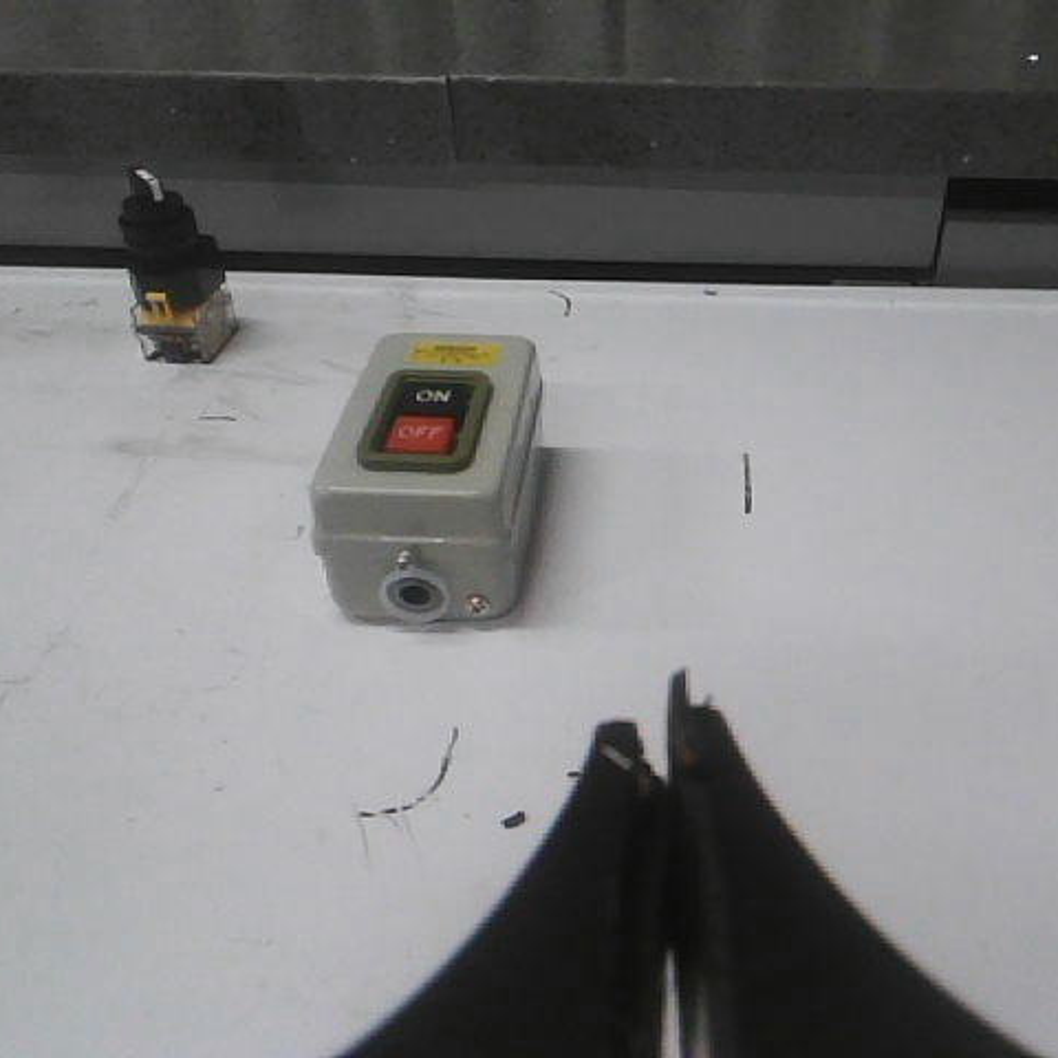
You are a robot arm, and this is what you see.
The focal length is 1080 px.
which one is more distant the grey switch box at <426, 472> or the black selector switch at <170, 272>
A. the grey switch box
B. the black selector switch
B
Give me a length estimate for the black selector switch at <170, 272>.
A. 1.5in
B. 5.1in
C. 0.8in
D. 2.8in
D
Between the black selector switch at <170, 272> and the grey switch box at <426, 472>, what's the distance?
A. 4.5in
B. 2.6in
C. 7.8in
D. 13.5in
C
